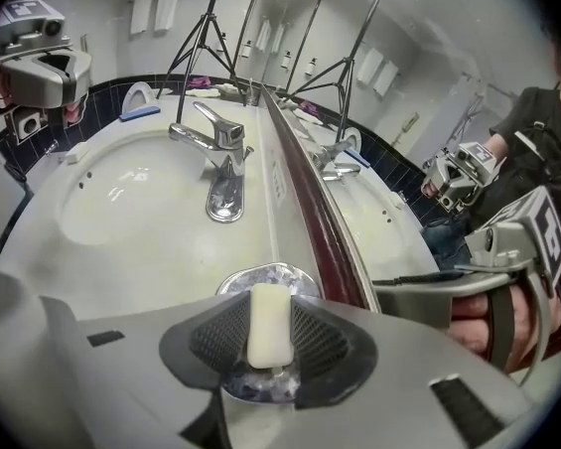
**Question:** what's the real distance point column 310, row 93 to point column 325, row 100
Use a full sentence.
**Answer:** A straight line from point column 310, row 93 to point column 325, row 100 would be 0.173 metres long.

**Question:** Locate the small silver soap dish and estimate the distance from the camera (m). Don't guess: give N/A if it isn't shown.
**Answer:** column 240, row 280, 0.115 metres

